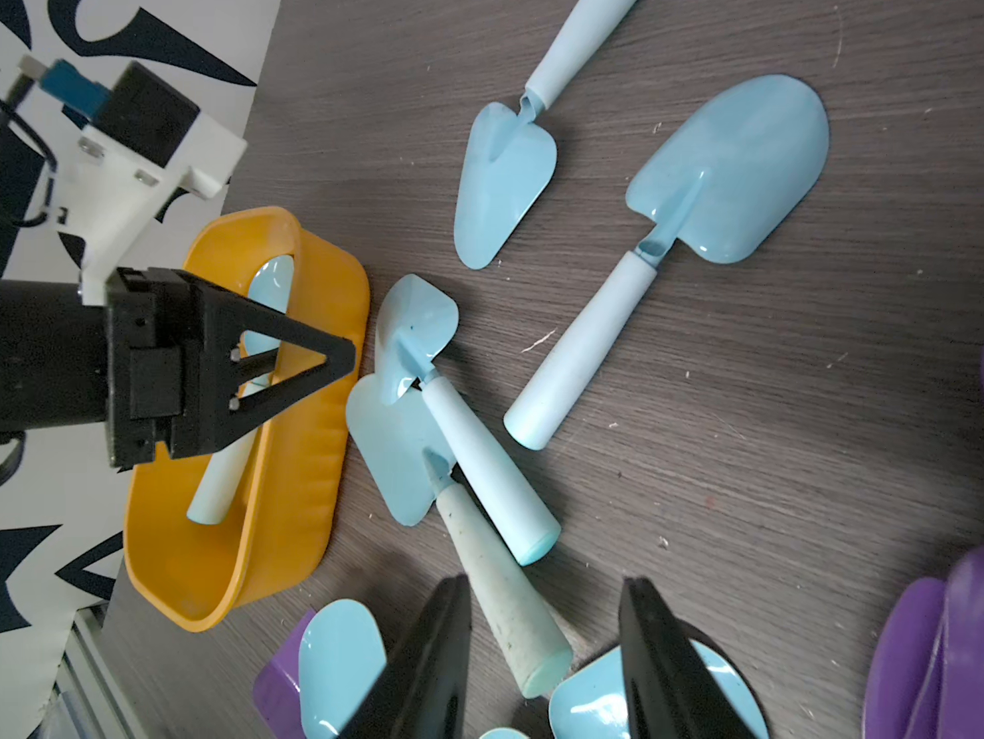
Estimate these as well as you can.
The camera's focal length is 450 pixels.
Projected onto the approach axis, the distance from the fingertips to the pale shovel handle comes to 6.6cm.
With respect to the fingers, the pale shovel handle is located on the left.
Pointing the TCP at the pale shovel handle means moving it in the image down.
